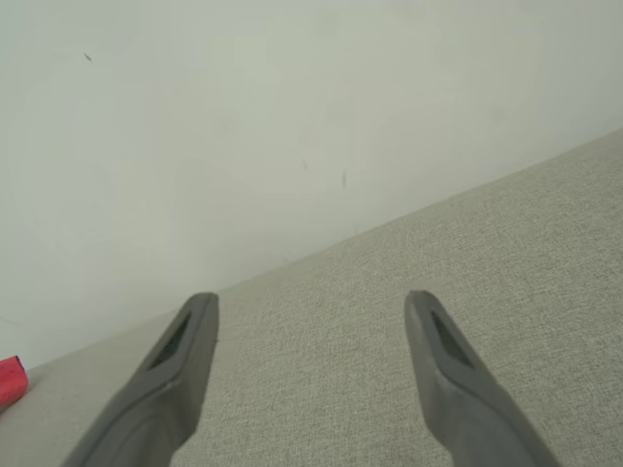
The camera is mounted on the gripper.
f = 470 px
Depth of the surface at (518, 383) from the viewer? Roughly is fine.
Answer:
approximately 8 inches
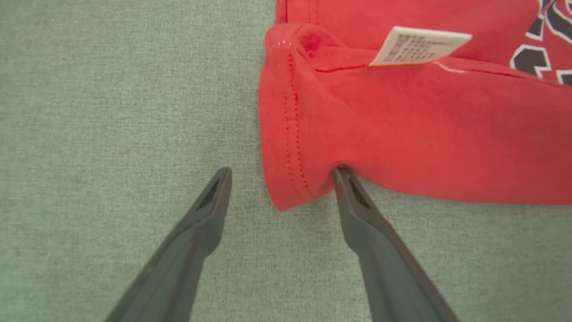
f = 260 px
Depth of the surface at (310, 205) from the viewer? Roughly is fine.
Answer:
approximately 5 inches
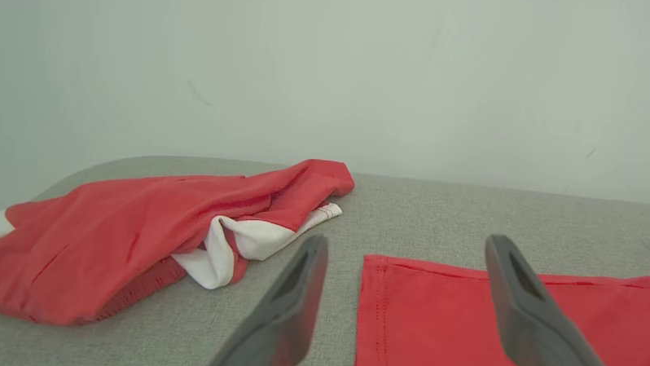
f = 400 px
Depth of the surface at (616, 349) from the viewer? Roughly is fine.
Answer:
approximately 8 inches
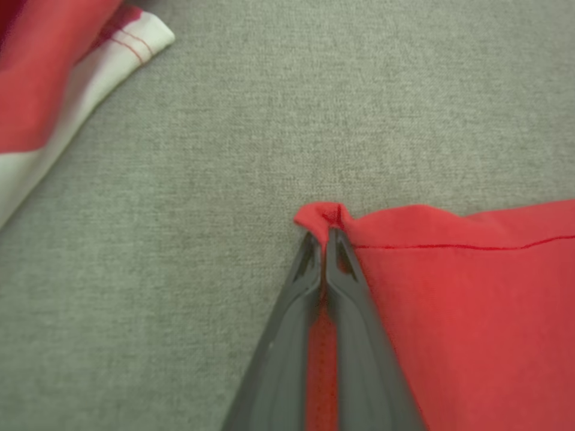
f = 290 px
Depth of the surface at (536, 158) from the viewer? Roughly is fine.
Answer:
approximately 4 inches
